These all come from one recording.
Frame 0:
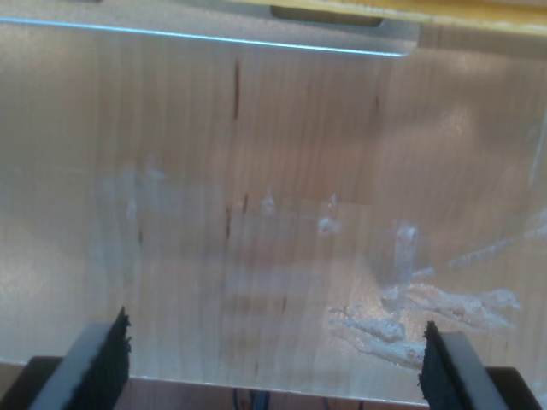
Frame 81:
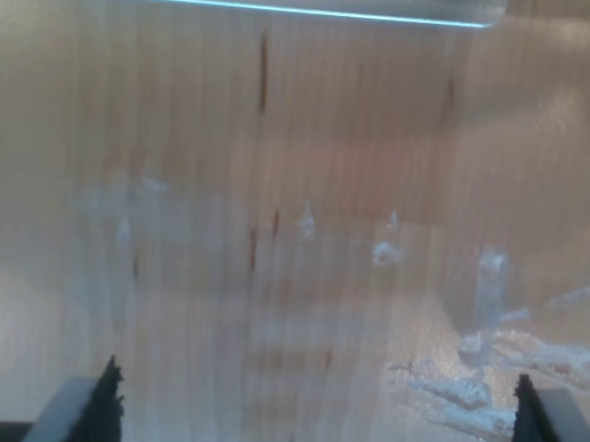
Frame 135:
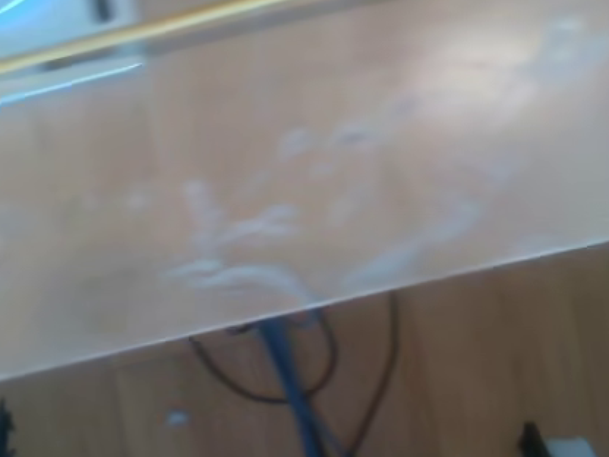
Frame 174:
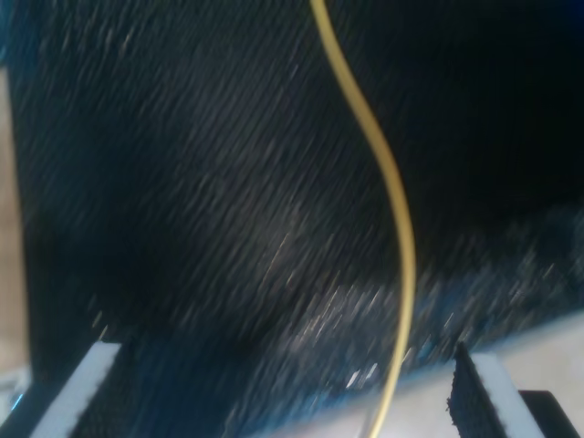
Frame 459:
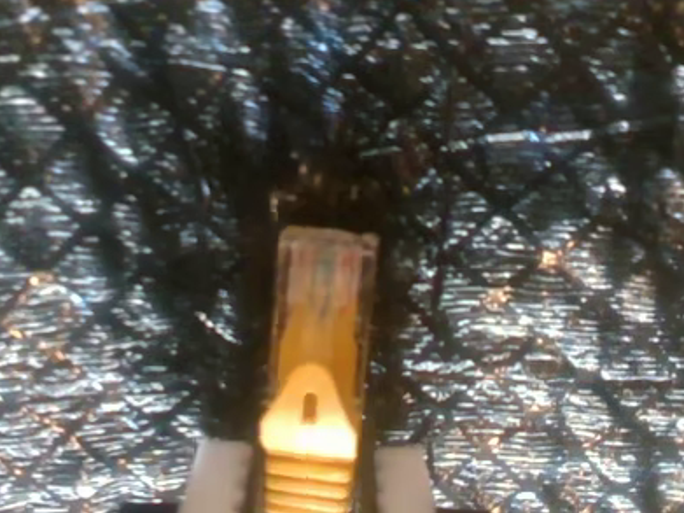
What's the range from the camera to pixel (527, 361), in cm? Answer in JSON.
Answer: {"value_cm": 13.9}
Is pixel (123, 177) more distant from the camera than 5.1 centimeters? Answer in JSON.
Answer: {"value": true}
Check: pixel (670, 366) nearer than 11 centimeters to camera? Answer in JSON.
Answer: {"value": false}
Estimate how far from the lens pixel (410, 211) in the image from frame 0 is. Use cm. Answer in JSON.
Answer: {"value_cm": 15.8}
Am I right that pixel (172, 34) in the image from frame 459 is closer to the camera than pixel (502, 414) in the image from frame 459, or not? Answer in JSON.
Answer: {"value": true}
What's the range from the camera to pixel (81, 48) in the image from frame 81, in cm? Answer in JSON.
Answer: {"value_cm": 15.1}
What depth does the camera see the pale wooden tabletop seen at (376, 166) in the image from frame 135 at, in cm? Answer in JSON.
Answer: {"value_cm": 36.5}
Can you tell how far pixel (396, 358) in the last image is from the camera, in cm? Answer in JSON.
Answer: {"value_cm": 13.8}
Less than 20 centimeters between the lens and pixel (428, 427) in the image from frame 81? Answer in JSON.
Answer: {"value": true}
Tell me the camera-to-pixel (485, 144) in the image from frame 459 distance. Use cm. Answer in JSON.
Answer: {"value_cm": 12.3}
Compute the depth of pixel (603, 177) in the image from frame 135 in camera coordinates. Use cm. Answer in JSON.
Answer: {"value_cm": 36.4}
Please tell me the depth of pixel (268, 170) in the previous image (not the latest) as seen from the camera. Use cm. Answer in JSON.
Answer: {"value_cm": 45.1}
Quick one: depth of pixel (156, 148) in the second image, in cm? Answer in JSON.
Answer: {"value_cm": 15.5}
